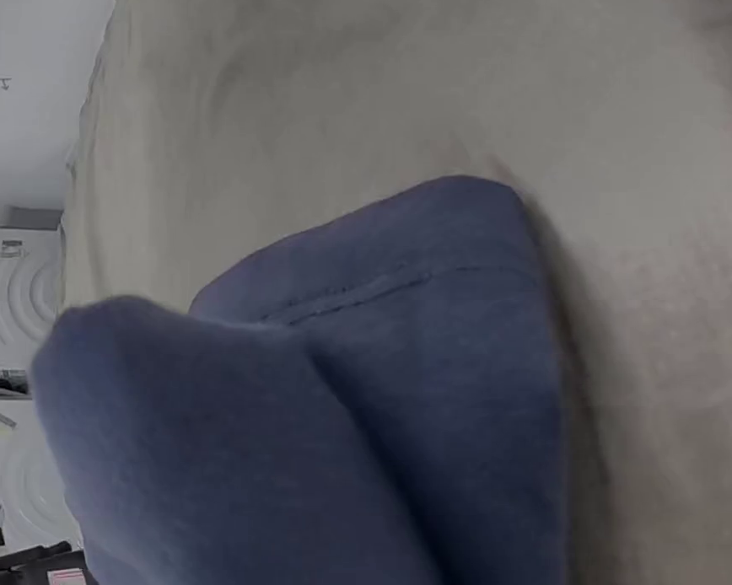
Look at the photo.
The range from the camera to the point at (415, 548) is 6 centimeters.
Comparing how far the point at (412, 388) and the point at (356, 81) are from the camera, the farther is the point at (356, 81).
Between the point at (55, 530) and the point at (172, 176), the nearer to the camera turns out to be the point at (172, 176).
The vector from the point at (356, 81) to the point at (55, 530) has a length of 150 centimeters.
